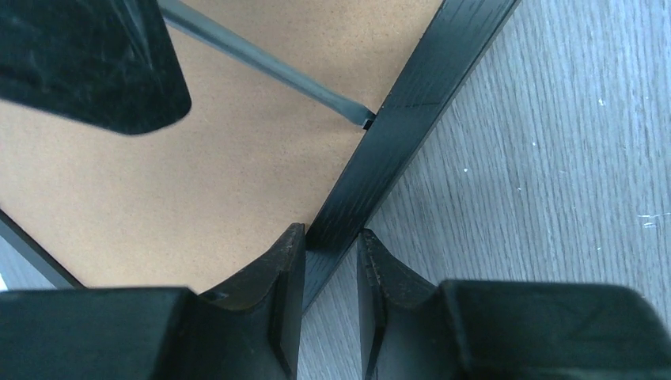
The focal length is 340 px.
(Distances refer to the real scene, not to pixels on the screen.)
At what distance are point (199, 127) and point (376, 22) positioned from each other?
9.5 centimetres

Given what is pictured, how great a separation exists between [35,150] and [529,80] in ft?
0.915

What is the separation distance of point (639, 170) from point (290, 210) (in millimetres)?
134

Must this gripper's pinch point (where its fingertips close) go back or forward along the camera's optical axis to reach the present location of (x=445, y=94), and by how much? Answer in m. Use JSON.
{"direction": "back", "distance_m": 0.031}

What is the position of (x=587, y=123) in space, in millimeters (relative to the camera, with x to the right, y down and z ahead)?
(88, -24, 117)

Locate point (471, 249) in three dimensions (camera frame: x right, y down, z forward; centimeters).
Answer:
(5.8, 2.4, 14.5)

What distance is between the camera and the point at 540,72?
0.118 metres

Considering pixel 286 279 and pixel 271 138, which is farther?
pixel 271 138

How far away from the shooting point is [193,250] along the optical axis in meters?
0.191

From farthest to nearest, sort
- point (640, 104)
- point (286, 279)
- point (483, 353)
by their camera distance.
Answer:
point (640, 104), point (286, 279), point (483, 353)

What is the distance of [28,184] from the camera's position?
0.232 meters

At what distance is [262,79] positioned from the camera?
146mm

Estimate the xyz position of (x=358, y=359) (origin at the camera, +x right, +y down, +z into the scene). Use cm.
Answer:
(1.3, 9.2, 18.8)

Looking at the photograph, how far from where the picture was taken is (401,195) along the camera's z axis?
15.1 cm

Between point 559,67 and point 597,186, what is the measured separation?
4.4 cm

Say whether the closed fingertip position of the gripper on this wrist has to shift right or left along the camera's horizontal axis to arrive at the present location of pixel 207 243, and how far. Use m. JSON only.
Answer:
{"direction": "left", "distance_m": 0.067}

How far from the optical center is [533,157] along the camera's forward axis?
127 mm

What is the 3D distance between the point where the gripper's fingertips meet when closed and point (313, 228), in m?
0.008

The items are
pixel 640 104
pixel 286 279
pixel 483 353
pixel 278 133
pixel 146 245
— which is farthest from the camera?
pixel 146 245

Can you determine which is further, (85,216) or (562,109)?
(85,216)

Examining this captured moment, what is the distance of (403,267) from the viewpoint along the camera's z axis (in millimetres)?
95

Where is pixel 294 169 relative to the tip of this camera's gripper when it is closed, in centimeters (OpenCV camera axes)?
(-1.6, -2.8, 0.5)

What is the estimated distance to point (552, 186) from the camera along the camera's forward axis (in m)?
0.127

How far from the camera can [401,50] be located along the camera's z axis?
0.414 ft

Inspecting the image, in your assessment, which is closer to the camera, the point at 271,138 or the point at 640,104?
the point at 640,104

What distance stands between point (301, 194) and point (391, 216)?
0.042 m
